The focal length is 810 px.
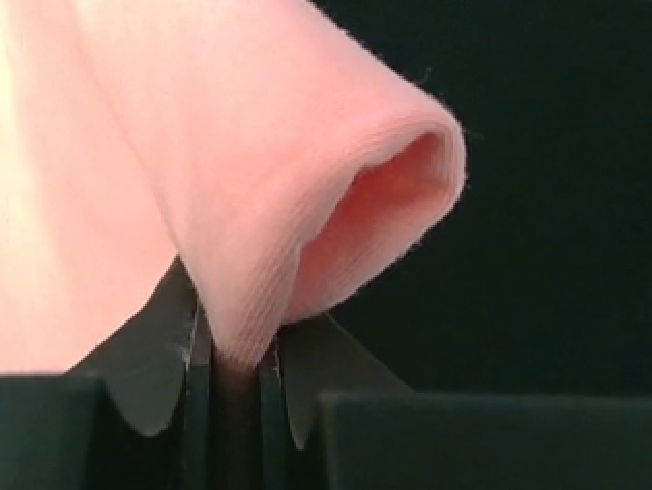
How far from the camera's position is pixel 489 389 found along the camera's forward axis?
0.332 metres

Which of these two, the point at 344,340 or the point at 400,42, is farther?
the point at 400,42

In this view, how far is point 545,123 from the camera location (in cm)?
35.3

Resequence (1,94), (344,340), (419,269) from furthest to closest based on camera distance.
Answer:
(419,269) → (1,94) → (344,340)

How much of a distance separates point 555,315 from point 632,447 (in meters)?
0.317

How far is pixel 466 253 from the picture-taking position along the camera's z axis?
33.9 cm

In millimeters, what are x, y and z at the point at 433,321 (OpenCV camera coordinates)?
(42, 30, 333)

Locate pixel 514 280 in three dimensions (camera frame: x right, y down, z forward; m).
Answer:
(0.076, 0.014, 0.341)

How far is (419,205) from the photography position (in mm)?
118

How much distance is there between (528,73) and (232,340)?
0.926ft

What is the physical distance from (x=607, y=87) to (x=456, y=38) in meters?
0.070

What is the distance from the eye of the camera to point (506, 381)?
1.094ft

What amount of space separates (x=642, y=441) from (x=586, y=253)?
0.326 metres

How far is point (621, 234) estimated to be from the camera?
1.156 ft

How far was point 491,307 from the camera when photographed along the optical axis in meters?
0.337

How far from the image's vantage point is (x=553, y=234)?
34.6 centimetres

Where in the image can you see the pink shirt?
(152, 125)

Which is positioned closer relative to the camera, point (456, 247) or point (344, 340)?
point (344, 340)
